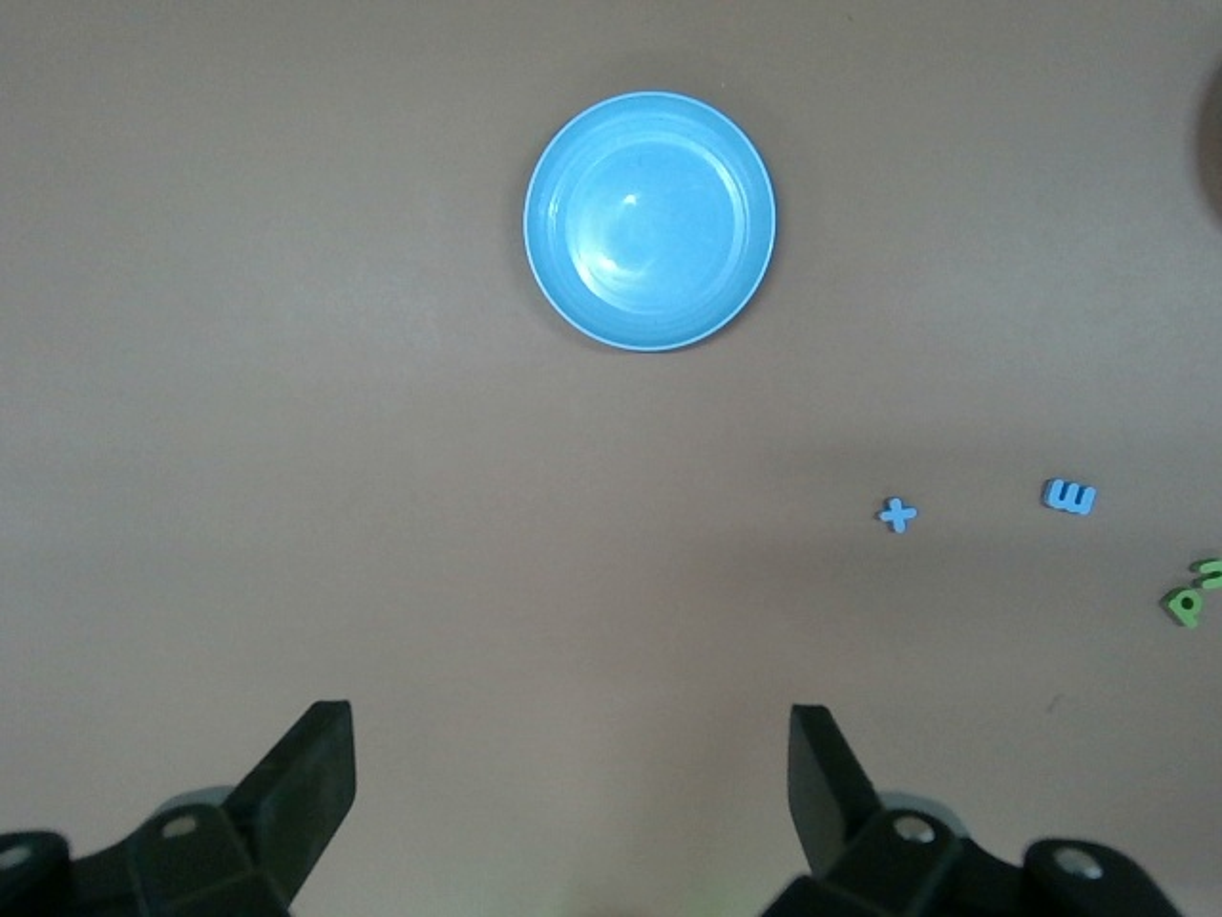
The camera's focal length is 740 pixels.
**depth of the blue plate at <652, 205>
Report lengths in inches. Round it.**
24 inches or so.

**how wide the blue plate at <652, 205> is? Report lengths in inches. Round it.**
The blue plate at <652, 205>: about 8 inches.

